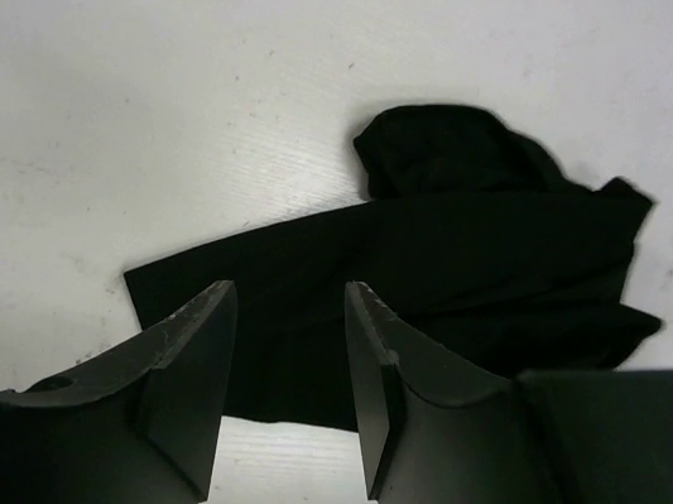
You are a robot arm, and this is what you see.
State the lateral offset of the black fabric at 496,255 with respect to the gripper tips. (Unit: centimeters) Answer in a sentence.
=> With respect to the gripper tips, the lateral displacement of the black fabric at 496,255 is 14.0 centimeters to the right.
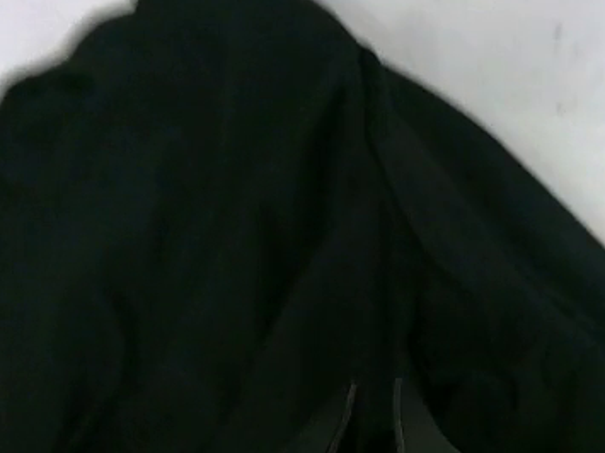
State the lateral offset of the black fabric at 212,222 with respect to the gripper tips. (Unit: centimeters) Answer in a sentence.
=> With respect to the gripper tips, the lateral displacement of the black fabric at 212,222 is 6.4 centimeters to the left.
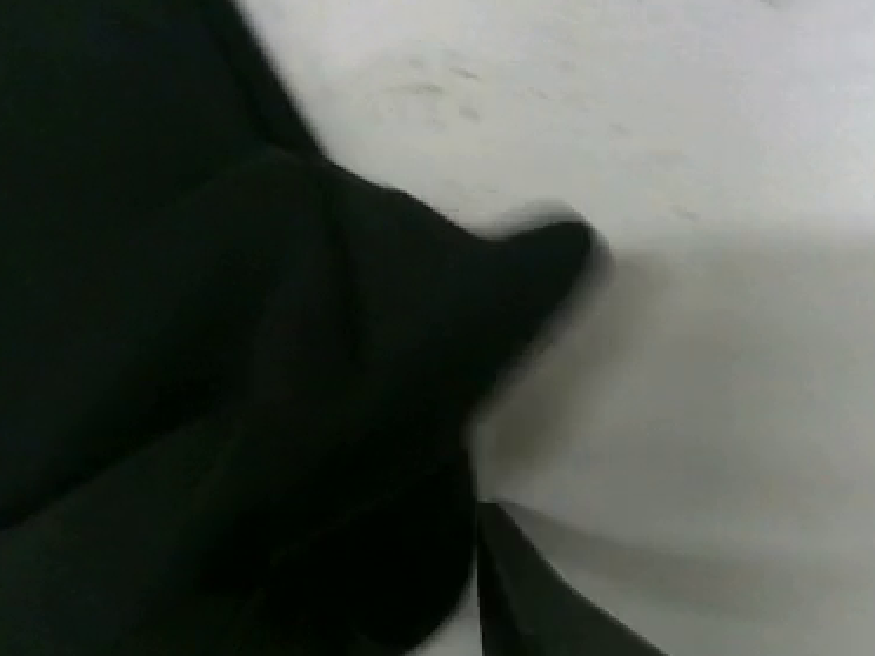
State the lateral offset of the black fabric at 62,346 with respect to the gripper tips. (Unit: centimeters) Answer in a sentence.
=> With respect to the gripper tips, the lateral displacement of the black fabric at 62,346 is 6.3 centimeters to the left.
